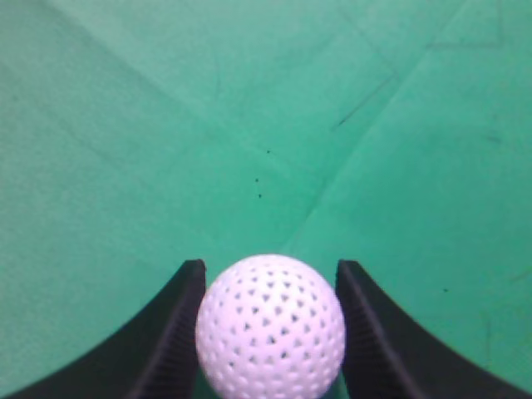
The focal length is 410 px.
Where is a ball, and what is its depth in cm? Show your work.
Location: (270, 326)
Opposite edges: (196, 326), (344, 326)
Apparent size = 344 - 196 = 148 px
Real size ~ 3.4 cm
Distance = focal length * real size / apparent size = 410 * 3.4 / 148 = 9.4 cm
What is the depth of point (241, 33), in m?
0.149
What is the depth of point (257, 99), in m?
0.147
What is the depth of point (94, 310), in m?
0.134
